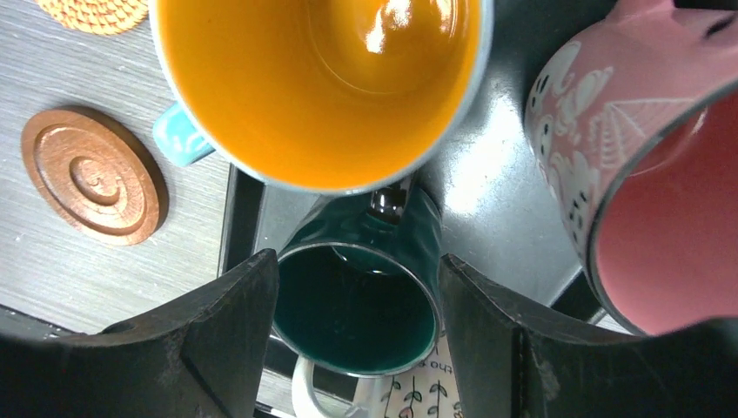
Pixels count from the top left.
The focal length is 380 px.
How far does the camera sit from the pink mug seen at <661, 192>? 17.3 cm
Judge whether the dark green mug seen at <357, 322> lies more than 35 cm away from the camera. True or false? false
Estimate how far the dark green mug seen at <357, 322> lies from the pink mug seen at <661, 192> in the physical scene. 16.6 cm
Depth check: which is nearer the camera, the surface at <285, 293> or the surface at <619, 168>? the surface at <619, 168>
how far away is the surface at <115, 267> from the camera in this shot 33.5 cm
I'm trying to figure out if the surface at <443, 203> or the surface at <640, 103> is closer to the camera. Which? the surface at <640, 103>
